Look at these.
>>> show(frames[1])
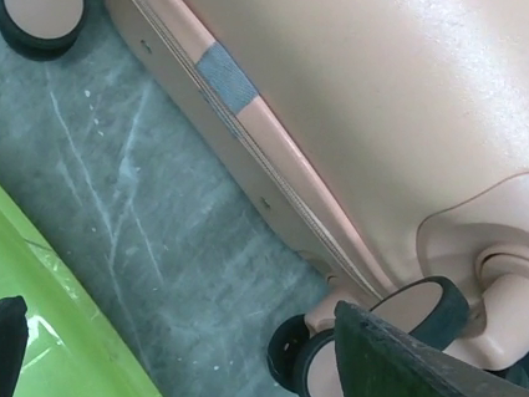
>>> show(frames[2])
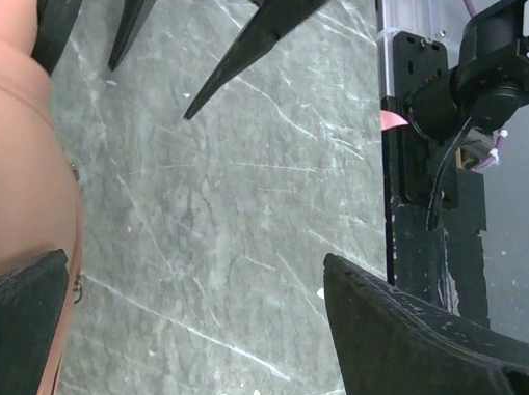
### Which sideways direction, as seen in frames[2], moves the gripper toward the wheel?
left

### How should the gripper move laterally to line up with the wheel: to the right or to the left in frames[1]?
left

